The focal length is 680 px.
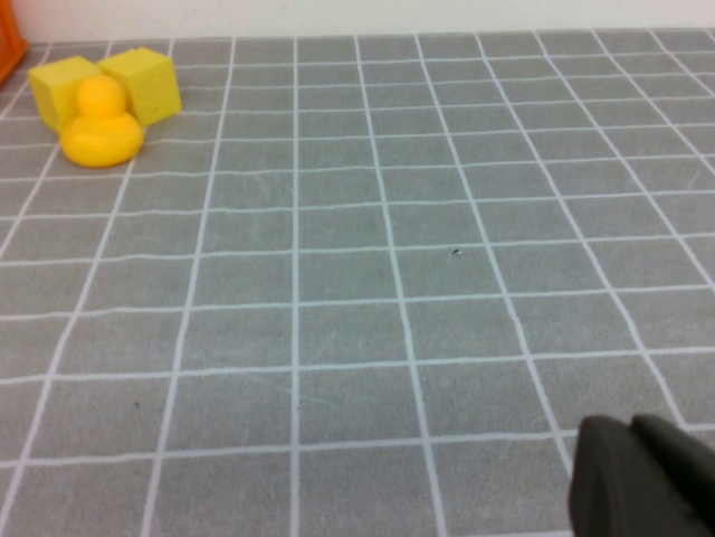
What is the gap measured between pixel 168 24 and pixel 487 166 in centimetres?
30.2

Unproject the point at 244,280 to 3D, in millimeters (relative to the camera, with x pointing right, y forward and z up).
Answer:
(-55, 334, 1)

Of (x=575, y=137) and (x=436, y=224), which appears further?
(x=575, y=137)

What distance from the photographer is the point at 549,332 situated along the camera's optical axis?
31.1 centimetres

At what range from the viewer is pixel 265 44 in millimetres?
559

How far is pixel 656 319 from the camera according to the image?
1.044 feet

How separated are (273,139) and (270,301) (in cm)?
15.8

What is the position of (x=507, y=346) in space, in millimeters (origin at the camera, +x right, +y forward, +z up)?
(68, 304, -28)

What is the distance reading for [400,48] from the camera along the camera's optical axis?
55.5 cm

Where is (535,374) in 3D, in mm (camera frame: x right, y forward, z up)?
(77, 291, -39)

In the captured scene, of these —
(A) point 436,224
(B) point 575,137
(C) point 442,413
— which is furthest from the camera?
(B) point 575,137

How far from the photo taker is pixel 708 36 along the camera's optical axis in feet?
1.915

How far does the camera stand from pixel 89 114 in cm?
40.6

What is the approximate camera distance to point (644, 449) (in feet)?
0.329

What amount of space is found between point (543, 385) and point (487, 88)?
11.31 inches

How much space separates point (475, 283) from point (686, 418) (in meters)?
0.110

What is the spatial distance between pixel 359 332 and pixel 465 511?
0.096 meters

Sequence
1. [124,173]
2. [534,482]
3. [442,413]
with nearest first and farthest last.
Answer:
[534,482], [442,413], [124,173]

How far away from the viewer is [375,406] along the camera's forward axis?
0.276 metres

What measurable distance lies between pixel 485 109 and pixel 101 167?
259mm

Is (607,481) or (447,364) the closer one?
(607,481)

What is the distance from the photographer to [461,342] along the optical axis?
1.001ft

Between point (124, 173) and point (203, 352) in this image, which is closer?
point (203, 352)
